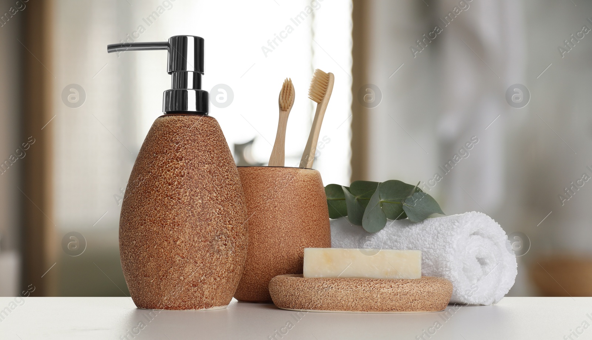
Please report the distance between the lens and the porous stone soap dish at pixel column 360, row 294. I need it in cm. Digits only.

43.4

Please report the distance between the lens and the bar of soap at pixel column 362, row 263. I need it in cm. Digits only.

45.3

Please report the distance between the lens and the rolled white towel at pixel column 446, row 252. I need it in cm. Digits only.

50.7

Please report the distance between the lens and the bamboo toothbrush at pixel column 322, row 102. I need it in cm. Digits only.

53.5

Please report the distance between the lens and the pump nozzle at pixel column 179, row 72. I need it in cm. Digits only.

45.6

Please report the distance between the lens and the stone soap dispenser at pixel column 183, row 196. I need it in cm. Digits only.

43.2

